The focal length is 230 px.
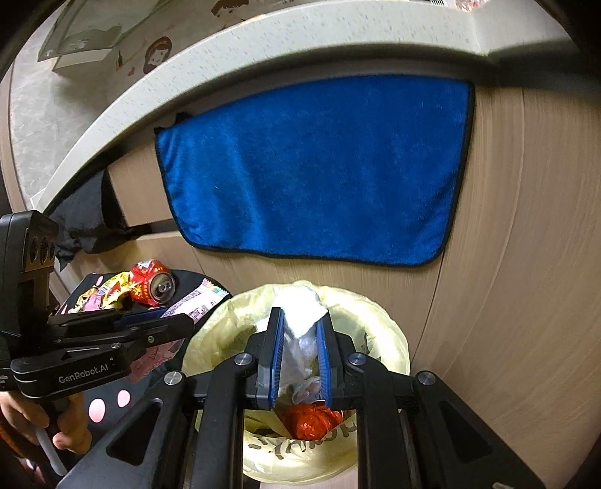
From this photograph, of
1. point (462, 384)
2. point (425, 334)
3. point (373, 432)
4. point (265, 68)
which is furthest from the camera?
point (425, 334)

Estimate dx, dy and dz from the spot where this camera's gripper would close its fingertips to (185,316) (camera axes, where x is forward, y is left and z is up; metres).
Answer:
(0.027, 0.087, -0.010)

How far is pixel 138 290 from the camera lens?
0.325 metres

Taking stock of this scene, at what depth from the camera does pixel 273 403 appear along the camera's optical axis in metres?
0.065

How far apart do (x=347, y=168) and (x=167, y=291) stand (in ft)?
1.072

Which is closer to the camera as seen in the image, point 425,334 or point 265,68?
point 265,68

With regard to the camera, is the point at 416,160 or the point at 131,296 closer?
the point at 416,160

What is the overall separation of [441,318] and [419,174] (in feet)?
0.753

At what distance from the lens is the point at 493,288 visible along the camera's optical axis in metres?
0.189

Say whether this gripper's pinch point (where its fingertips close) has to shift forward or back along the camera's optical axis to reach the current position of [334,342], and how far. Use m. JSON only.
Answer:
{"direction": "back", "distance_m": 0.039}

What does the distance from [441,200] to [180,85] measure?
0.306m

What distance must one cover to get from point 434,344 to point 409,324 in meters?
0.083

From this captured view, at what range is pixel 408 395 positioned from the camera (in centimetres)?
6.0

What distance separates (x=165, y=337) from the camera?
0.135 metres

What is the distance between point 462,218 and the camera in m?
0.215

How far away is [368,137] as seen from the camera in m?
0.193

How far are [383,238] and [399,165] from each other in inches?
3.36

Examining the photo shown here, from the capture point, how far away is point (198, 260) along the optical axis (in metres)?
0.353

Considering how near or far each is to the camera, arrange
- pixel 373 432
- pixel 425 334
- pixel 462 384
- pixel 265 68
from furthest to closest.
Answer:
pixel 425 334
pixel 462 384
pixel 265 68
pixel 373 432

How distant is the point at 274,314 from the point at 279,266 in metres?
0.211

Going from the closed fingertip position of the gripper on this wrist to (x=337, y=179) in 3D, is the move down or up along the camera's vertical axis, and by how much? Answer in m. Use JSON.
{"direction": "up", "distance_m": 0.113}

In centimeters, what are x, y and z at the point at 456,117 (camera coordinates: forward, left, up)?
(15.5, -15.2, 13.2)

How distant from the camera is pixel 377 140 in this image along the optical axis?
0.193 meters

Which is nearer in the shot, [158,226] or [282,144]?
[282,144]

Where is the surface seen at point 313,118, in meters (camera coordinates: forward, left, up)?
(0.195, -0.014, 0.130)

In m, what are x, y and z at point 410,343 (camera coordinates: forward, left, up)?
(0.353, -0.197, -0.156)

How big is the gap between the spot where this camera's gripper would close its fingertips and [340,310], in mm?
161
